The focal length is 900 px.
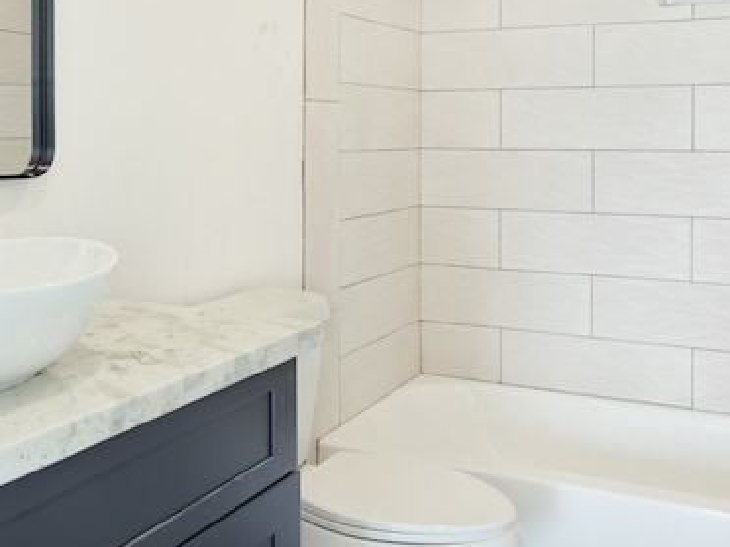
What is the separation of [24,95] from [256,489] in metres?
0.85

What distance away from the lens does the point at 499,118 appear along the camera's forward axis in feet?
10.3

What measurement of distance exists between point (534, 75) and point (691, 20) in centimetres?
53

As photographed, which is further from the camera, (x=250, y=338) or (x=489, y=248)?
(x=489, y=248)

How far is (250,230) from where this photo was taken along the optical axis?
7.76ft

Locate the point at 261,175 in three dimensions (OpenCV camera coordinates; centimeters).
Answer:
(-28, -26, 240)

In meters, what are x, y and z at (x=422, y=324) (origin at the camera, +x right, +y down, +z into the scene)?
(0.21, 0.19, 3.36)

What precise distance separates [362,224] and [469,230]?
51 centimetres

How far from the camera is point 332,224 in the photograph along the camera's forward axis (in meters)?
2.72

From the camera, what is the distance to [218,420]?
130 centimetres

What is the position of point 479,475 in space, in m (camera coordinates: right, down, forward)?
(0.31, 0.55, 2.52)

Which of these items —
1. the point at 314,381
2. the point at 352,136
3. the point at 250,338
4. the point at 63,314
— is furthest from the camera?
the point at 352,136

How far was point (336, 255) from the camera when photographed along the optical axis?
275 centimetres

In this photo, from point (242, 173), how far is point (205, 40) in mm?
361

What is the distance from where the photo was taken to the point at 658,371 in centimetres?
301

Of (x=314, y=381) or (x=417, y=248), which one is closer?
(x=314, y=381)

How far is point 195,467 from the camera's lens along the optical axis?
126cm

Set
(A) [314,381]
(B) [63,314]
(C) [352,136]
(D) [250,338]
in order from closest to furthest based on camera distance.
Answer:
(B) [63,314] → (D) [250,338] → (A) [314,381] → (C) [352,136]

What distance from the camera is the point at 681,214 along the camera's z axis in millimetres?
2909

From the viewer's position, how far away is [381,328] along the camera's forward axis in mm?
3057

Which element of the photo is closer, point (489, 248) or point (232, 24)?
point (232, 24)

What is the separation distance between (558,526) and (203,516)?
4.76ft

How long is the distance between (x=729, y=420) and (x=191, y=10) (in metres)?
2.05
